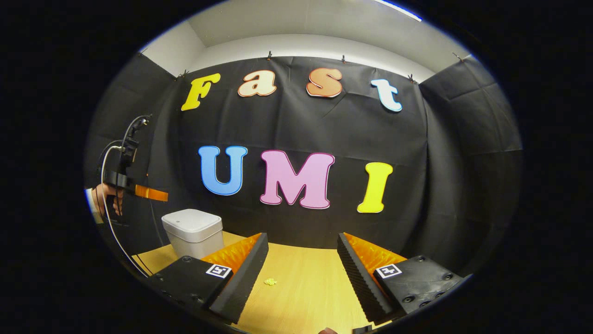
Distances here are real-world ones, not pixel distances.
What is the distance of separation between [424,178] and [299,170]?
0.776 m

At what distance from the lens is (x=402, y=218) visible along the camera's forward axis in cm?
69.2

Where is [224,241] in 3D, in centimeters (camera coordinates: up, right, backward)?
(-48.7, -45.0, -72.2)

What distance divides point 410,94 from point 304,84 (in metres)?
0.716

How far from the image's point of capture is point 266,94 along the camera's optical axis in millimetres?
691

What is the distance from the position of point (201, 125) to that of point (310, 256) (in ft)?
3.469

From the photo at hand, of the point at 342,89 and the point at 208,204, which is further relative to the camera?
the point at 208,204

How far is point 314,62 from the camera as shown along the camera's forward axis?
2.202 ft

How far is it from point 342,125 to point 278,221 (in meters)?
0.661

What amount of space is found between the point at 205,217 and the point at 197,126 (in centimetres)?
59.4

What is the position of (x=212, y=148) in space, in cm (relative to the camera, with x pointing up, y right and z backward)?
(13.9, -47.4, -70.9)

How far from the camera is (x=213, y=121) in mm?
696

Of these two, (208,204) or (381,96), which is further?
(208,204)

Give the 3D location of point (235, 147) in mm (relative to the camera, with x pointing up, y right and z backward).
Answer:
(137, -329, -710)

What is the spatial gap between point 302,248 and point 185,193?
2.799 feet

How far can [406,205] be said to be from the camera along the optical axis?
0.684 meters

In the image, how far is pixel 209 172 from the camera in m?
0.723

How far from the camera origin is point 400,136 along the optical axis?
25.85 inches

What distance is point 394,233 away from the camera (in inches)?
27.68

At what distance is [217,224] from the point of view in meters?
0.455
